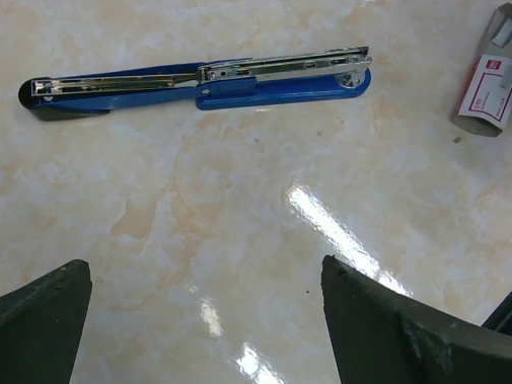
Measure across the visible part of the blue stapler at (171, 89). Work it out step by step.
Real size ~ 27.7 cm
Opposite edges: (22, 104), (368, 70)
Size in the image = sqrt((368 - 22)**2 + (104 - 70)**2) = 348 px
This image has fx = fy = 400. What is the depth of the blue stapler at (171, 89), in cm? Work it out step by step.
Distance from the camera = focal length * real size / size in the image = 400 * 27.7 / 348 = 31.8 cm
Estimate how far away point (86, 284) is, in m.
0.146
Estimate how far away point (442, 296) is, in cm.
30.8
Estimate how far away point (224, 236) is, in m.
0.311
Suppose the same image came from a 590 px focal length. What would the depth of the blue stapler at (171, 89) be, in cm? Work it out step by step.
Distance from the camera = focal length * real size / size in the image = 590 * 27.7 / 348 = 47.0 cm
